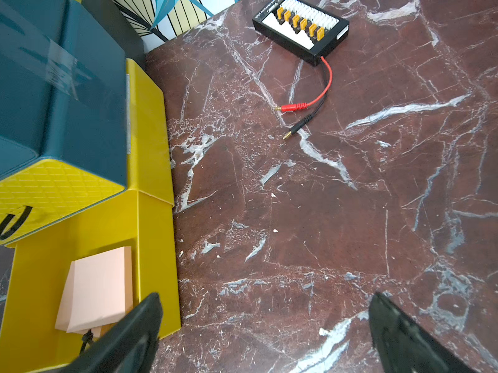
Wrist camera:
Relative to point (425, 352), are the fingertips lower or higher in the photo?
Higher
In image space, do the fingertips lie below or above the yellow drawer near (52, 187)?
Below
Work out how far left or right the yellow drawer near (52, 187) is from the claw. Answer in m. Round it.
0.19 m left
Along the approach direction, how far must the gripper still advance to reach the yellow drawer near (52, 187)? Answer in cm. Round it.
Roughly 10 cm
